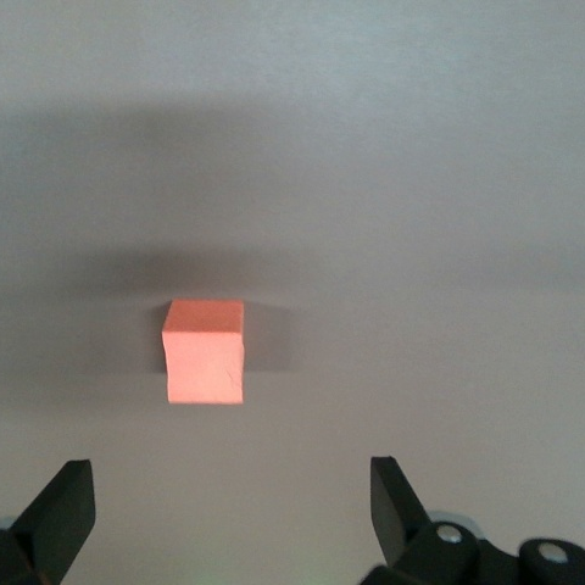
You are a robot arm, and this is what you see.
Could you tell me the width of the orange block near (202, 329)?
(1) 6.0cm
(2) 0.9cm
(3) 3.2cm
(4) 1.7cm
(1)
